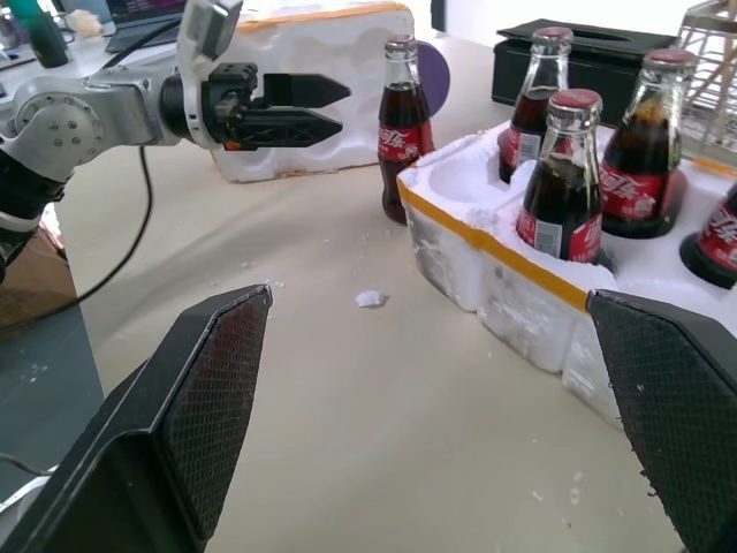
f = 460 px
Q1. Compute the depth of the spot at pixel (166, 293) in camera coordinates. No need to be exact. Answer in a sentence.
A1. It's about 0.44 metres away.

Q2. Compute the depth of the spot at pixel (623, 136) in camera coordinates. No need to be exact. Answer in a sentence.
A2. It's about 0.30 metres away.

Q3. Compute the depth of the spot at pixel (245, 331) in camera coordinates. No need to be exact. Answer in a sentence.
A3. It's about 0.09 metres away.

